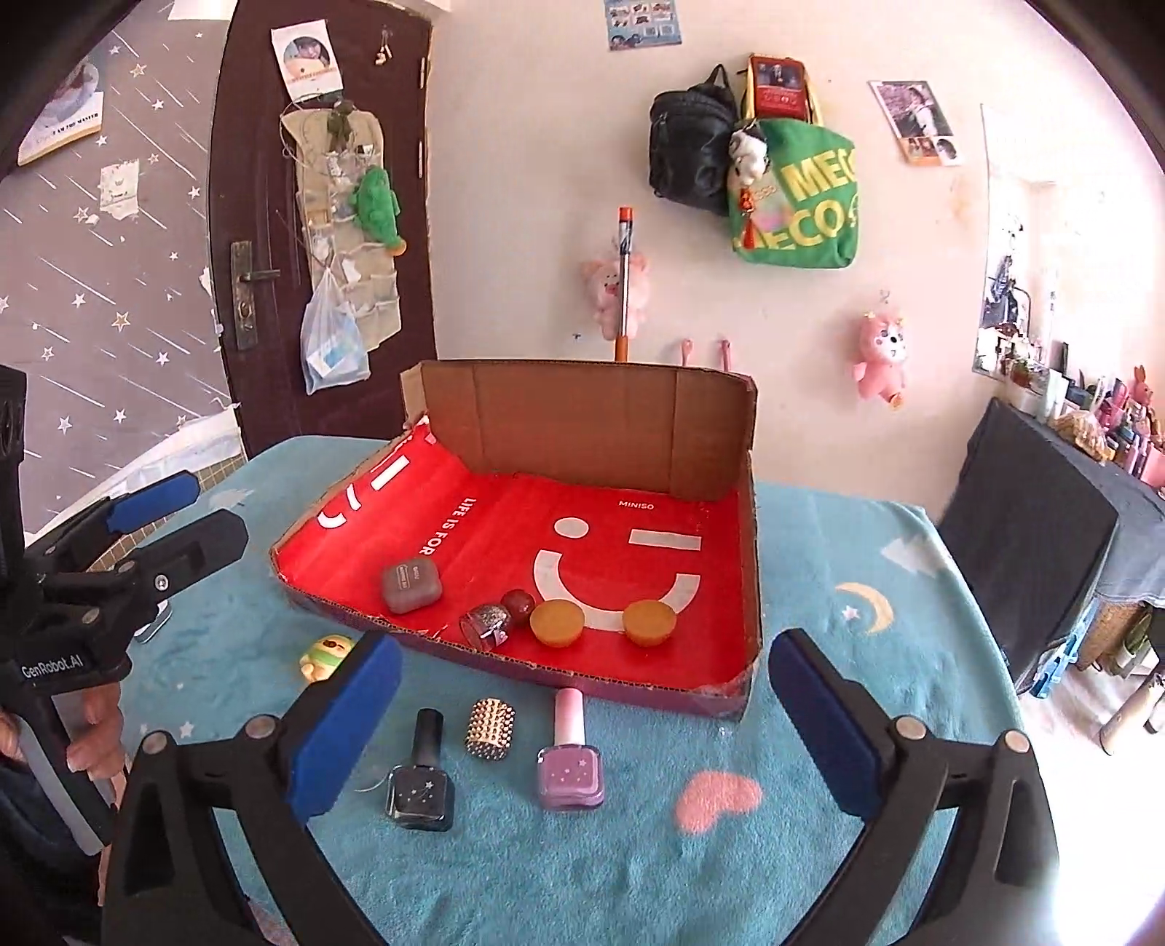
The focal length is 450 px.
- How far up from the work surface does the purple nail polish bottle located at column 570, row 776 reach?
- Its top is 1.7cm up.
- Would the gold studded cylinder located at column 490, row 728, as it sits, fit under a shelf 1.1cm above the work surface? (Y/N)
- N
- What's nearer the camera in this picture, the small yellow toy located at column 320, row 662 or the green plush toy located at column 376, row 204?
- That would be the small yellow toy.
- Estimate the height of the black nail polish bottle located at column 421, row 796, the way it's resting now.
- It's 1.8cm tall.
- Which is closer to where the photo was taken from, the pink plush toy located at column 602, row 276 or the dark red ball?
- Should be the dark red ball.
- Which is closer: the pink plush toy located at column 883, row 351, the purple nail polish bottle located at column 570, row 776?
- The purple nail polish bottle is the nearer one.
